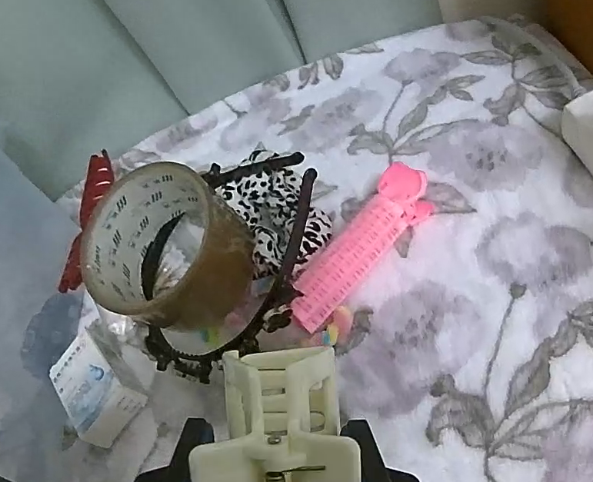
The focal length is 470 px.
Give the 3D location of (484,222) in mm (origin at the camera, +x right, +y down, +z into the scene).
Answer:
(105, -12, 251)

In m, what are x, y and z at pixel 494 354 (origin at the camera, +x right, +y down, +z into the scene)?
(0.095, 0.051, 0.206)

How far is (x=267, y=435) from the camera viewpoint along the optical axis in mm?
94

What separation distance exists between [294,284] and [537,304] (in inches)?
4.92

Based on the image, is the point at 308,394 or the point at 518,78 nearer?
the point at 308,394

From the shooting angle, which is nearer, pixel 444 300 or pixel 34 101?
pixel 444 300

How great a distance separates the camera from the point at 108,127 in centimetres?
42.3

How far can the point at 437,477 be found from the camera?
0.602ft

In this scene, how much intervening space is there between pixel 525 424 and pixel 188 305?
6.88 inches

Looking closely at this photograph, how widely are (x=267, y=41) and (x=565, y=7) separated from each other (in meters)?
0.24

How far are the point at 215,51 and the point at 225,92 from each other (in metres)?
0.05

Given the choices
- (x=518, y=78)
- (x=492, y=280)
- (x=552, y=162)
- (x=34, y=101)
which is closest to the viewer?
(x=492, y=280)

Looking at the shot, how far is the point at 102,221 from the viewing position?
10.12 inches

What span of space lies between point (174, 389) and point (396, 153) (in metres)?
0.21

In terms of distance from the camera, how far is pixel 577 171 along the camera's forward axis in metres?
0.24

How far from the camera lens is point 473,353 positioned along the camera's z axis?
21.1 centimetres

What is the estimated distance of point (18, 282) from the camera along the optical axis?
30.3 centimetres

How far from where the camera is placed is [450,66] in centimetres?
34.2

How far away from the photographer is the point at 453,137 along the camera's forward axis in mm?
298

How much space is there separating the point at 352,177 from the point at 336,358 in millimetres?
127

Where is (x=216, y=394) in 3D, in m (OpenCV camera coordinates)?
(-0.046, 0.088, 0.258)

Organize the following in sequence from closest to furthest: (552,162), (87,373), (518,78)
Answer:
1. (552,162)
2. (87,373)
3. (518,78)

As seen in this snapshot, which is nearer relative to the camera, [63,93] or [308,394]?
[308,394]
